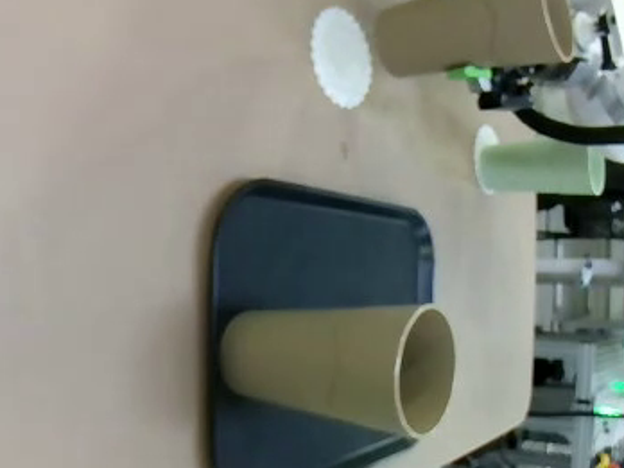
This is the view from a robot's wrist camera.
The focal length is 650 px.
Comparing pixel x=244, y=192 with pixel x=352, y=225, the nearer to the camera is pixel x=244, y=192.
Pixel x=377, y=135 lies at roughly 26.1 inches from the camera.
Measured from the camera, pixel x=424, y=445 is 28.7 inches away.
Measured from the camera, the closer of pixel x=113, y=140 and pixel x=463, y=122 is pixel x=113, y=140.
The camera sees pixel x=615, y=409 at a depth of 83.7 inches.
